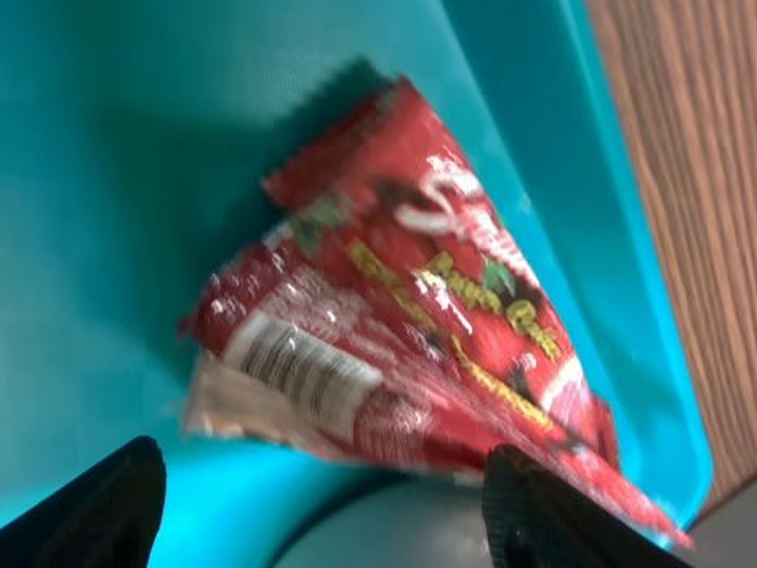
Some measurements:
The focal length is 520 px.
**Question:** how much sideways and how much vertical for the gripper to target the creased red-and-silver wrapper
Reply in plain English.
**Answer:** The lateral and vertical move bringing the gripper in line with the creased red-and-silver wrapper is 9 mm to the right and 27 mm up.

